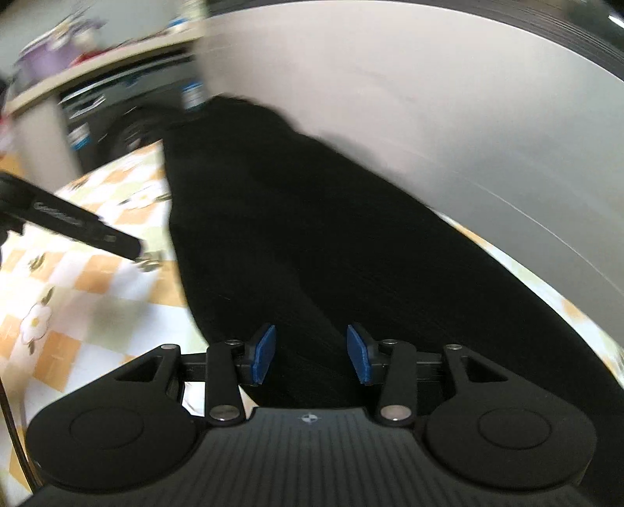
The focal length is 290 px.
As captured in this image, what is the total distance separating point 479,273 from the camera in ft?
0.74

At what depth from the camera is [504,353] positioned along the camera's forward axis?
172 mm

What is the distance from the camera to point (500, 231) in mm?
460

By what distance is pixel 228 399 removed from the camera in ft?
0.21

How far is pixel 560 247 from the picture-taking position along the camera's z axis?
0.37 meters

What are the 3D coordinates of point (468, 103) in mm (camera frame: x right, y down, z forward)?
(265, -270, 391)

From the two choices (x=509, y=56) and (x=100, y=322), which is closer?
(x=100, y=322)

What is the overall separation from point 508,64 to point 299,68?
0.48 meters

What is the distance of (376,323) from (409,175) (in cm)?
46.7

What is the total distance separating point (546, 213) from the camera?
14.72 inches

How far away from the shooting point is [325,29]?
1.574ft

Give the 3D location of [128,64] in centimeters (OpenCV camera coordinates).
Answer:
(-67.6, -72.9, 72.8)

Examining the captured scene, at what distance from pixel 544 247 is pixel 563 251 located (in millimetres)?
40

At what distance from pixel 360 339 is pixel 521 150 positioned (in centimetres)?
45.8

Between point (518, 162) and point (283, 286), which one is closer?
point (283, 286)

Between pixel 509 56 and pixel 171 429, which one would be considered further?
pixel 509 56

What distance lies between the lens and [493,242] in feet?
1.58

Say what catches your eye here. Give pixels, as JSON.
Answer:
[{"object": "black pants", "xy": [312, 241]}]
